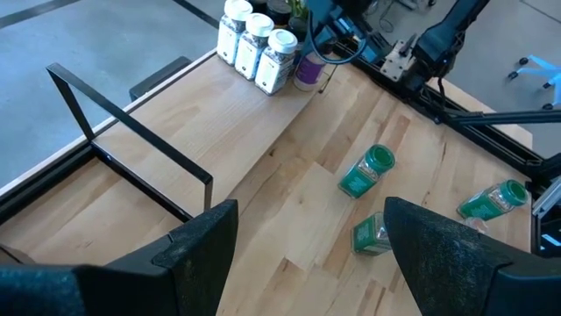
[request] Should the robot move its gripper left or right to line up with the purple label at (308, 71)?
[reply] right
[request] Toward which side edge of the image should the dark-lidded spice jar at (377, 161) be moved to line up with the gripper?
[reply] left
[request] If the dark-lidded spice jar is your reference, is the purple label up or down in this image?
[reply] up
